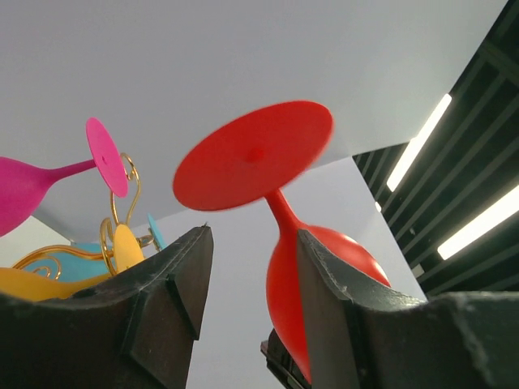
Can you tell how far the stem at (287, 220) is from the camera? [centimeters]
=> 16.3 cm
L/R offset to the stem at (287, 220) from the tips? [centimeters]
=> 1.7 cm to the right
